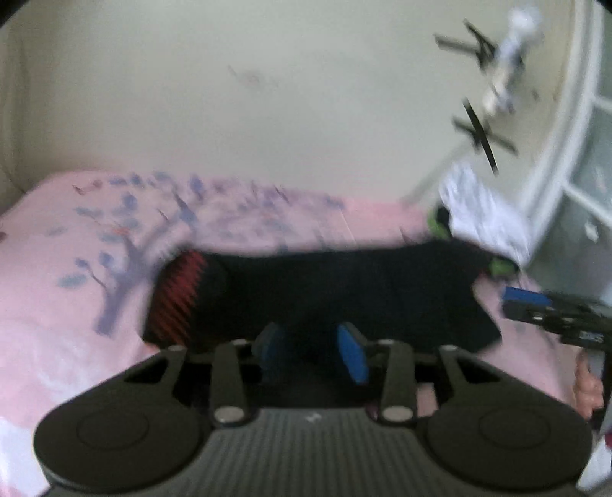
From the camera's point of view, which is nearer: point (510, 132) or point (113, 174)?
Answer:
point (113, 174)
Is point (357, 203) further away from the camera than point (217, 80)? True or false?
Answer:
true
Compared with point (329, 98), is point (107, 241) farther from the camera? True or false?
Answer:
false
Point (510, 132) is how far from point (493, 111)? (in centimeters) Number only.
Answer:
10.5
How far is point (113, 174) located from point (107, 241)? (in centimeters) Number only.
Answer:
25.0
